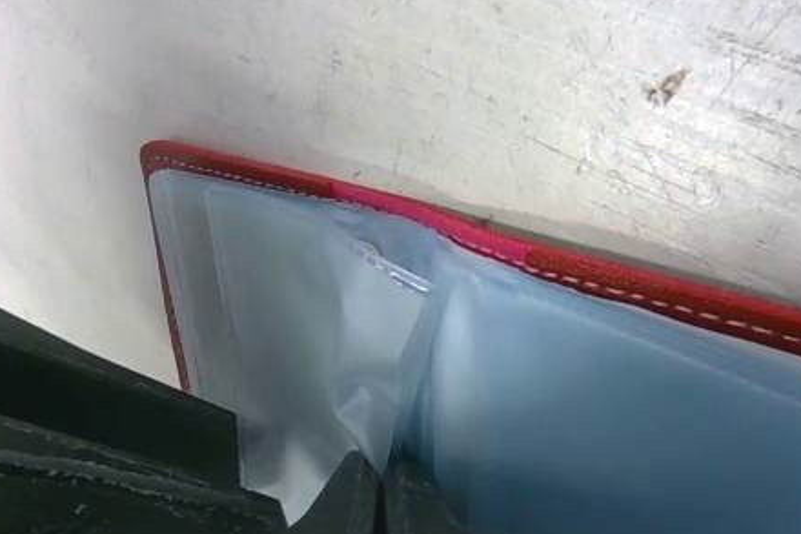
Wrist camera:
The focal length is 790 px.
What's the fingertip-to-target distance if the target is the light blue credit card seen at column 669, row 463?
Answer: 6.0 cm.
